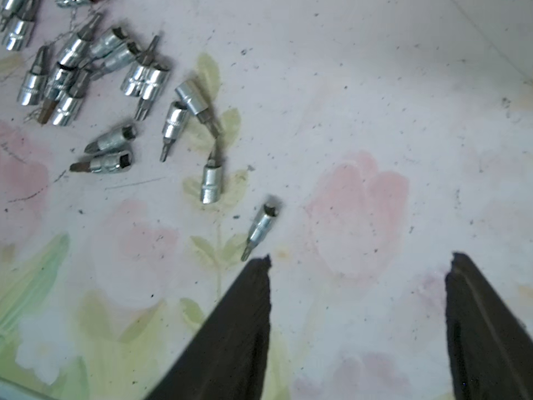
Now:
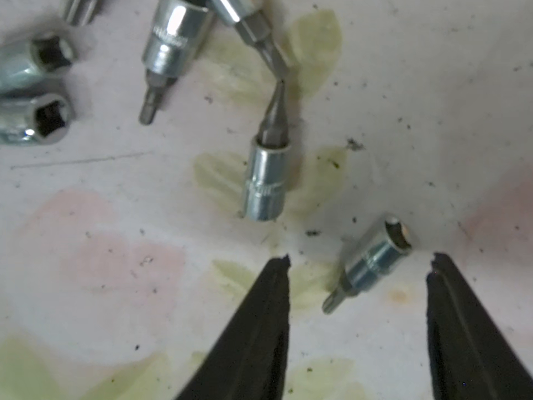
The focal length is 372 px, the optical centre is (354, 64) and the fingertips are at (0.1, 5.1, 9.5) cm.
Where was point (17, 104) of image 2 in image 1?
[113, 154]
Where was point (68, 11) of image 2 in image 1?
[136, 115]
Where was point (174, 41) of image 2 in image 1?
[174, 123]
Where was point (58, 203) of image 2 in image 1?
[123, 207]
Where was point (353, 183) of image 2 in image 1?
[252, 188]
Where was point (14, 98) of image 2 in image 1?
[112, 152]
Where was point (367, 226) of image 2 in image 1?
[259, 210]
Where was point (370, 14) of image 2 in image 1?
[251, 108]
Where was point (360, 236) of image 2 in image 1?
[256, 215]
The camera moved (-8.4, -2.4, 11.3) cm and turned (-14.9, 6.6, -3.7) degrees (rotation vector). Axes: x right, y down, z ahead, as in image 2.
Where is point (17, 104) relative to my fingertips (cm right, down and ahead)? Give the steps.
Same point in image 1: (113, 154)
Lens distortion: small, but non-square pixels can throw off triangulation
Depth ≈ 8.5 cm
Right of the camera = (x - centre x) × depth / focal length = (17 - 354) × 8.5 / 372 = -7.7 cm
Down from the camera = (y - centre y) × depth / focal length = (104 - 64) × 8.5 / 372 = 0.9 cm
From the fingertips = (right, down, depth) - fingertips = (-7.7, 0.9, 8.5) - (0.1, 5.1, 9.5) = (-7.8, -4.2, -1.0) cm
Between the fingers? no
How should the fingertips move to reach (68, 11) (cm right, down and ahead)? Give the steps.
Same point in image 1: (136, 115)
Lens distortion: small, but non-square pixels can throw off triangulation
Depth ≈ 8.0 cm
Right of the camera = (x - centre x) × depth / focal length = (68 - 354) × 8.0 / 372 = -6.2 cm
Down from the camera = (y - centre y) × depth / focal length = (11 - 64) × 8.0 / 372 = -1.1 cm
From the fingertips = (right, down, depth) - fingertips = (-6.2, -1.1, 8.0) - (0.1, 5.1, 9.5) = (-6.3, -6.2, -1.5) cm
Between the fingers? no
